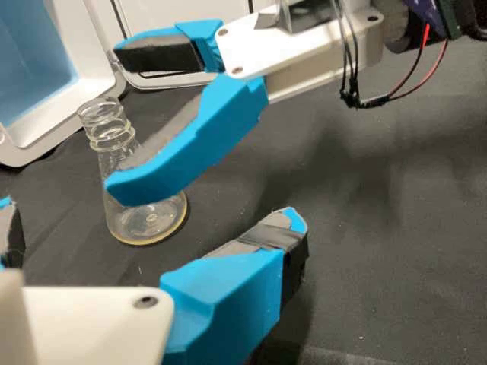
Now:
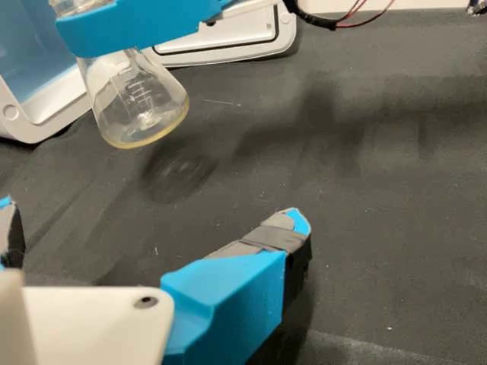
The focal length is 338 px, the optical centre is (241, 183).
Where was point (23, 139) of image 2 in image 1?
[8, 163]
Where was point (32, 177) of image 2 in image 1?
[17, 200]
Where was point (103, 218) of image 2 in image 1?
[88, 239]
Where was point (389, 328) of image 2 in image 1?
[361, 334]
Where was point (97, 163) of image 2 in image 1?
[82, 184]
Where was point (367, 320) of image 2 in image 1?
[341, 328]
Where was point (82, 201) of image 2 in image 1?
[67, 223]
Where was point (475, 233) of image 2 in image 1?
[439, 242]
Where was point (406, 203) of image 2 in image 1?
[377, 216]
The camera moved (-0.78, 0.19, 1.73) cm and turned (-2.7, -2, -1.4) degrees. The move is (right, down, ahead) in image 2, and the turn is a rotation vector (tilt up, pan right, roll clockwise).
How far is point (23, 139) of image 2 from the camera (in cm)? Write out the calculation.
In image 1: (8, 163)
Lens distortion: small
Corrected for the turn = (8, 163) rotated by (2.7, 2, 1.4) degrees = (25, 142)
Disparity in y = 142 − 139 = 3 px, too small to triangulate
Depth by eye ≈ 46.5 cm
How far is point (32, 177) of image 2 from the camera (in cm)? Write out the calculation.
In image 1: (17, 200)
Lens distortion: small
Corrected for the turn = (17, 200) rotated by (2.7, 2, 1.4) degrees = (34, 179)
Disparity in x = 34 − 32 = 2 px, too small to triangulate
Depth by eye ≈ 43.6 cm
